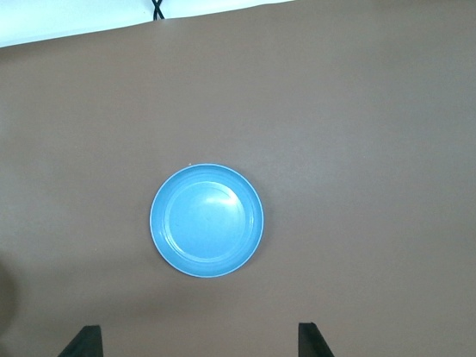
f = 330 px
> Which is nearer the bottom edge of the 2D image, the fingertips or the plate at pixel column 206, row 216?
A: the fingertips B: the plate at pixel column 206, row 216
A
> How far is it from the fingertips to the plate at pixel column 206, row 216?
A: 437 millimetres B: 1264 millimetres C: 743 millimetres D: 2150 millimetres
A
